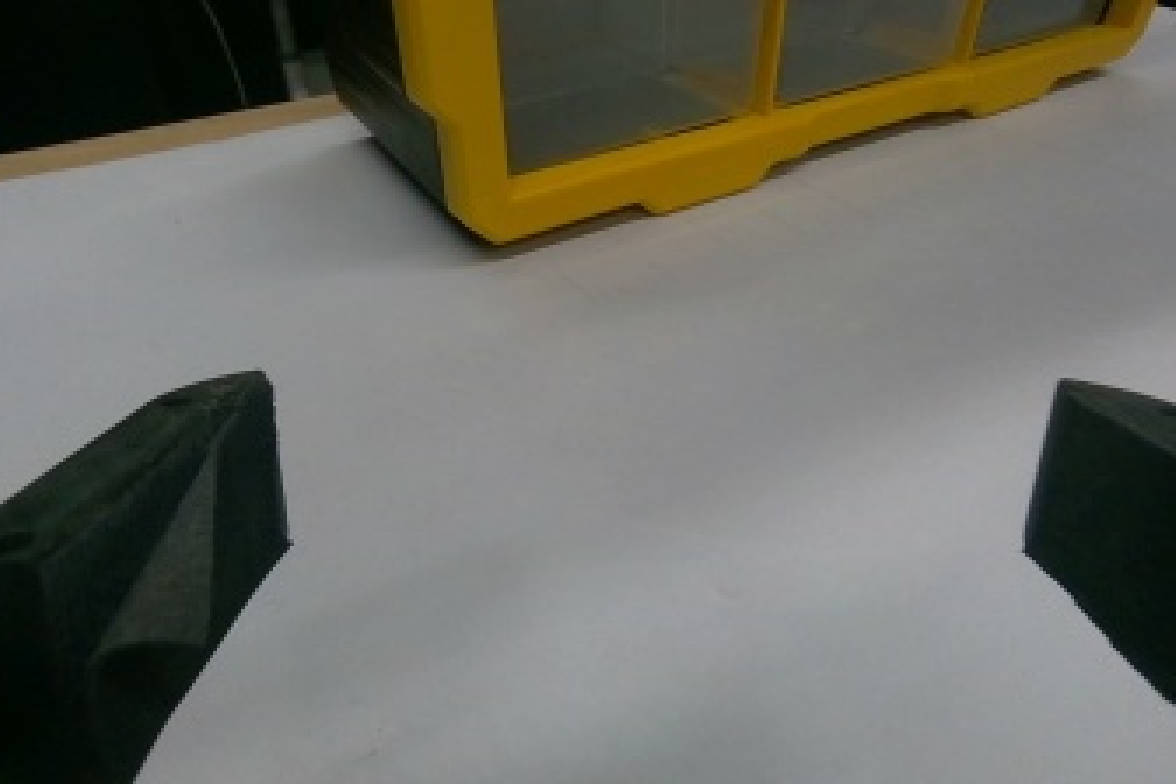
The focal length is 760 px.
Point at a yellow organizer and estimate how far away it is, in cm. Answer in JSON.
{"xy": [579, 78], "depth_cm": 25.8}
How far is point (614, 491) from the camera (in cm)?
18.4
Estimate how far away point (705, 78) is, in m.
0.286
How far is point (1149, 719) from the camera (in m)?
0.137
